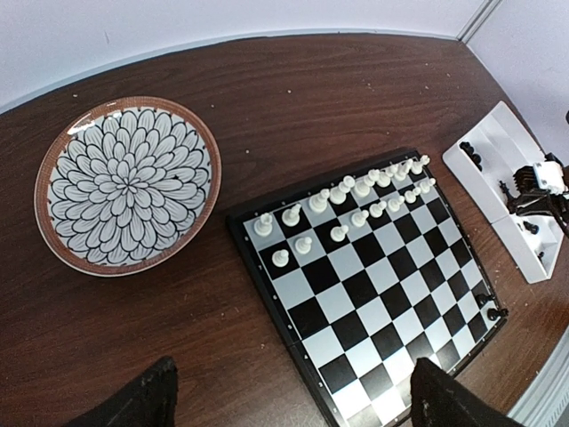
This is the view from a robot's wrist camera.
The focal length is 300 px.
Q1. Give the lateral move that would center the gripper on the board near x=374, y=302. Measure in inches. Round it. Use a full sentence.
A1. The side-to-side move that centers the gripper on the board near x=374, y=302 is 3 in to the right.

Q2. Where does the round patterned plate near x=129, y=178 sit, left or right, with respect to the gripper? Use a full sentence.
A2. Relative to my fingers, the round patterned plate near x=129, y=178 is on my left.

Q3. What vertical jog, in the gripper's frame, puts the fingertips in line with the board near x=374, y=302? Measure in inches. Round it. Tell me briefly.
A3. It's 4 in down.

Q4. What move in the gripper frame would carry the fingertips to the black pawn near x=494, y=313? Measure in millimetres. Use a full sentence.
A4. Go 264 mm to the right, 155 mm down and 184 mm forward.

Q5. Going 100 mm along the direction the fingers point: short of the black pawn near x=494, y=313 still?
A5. yes

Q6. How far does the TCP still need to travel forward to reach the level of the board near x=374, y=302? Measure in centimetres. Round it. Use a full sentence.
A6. Along where the gripper points, the separation between its tips and the board near x=374, y=302 is 18 cm.

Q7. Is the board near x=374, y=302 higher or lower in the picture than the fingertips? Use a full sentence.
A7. The board near x=374, y=302 is higher in the picture.

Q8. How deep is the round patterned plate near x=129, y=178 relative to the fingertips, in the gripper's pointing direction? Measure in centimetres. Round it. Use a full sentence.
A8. Looking down the gripper's axis, the fingertips are behind the round patterned plate near x=129, y=178 by 22 cm.

